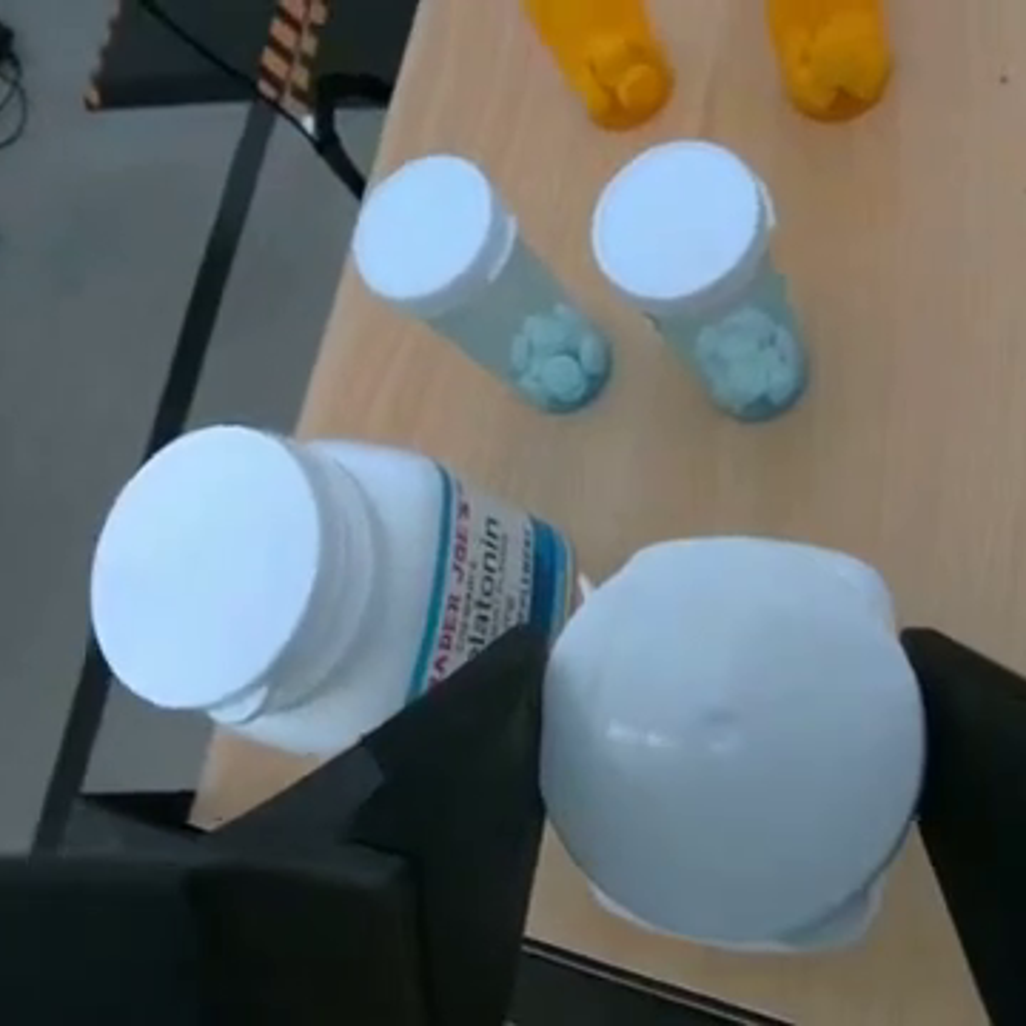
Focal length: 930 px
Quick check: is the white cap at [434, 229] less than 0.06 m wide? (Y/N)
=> Y
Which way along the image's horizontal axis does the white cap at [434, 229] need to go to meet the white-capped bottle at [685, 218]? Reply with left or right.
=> right
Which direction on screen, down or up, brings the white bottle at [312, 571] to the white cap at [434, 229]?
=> up
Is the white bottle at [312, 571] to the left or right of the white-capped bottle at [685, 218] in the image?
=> left
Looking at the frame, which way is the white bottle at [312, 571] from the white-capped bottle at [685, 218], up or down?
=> down
